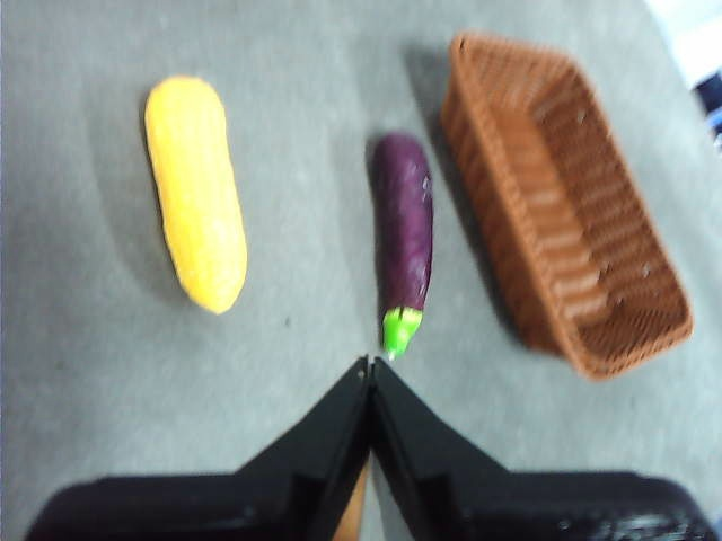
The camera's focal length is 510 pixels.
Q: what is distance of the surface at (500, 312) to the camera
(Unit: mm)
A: About 415 millimetres
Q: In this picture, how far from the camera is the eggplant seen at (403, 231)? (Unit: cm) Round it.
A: About 35 centimetres
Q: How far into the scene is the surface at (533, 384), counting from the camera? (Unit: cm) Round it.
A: About 41 centimetres
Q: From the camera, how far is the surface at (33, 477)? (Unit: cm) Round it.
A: About 22 centimetres
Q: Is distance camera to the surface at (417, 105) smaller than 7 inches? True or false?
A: False
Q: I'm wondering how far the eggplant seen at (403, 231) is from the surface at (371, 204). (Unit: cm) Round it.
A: About 4 centimetres
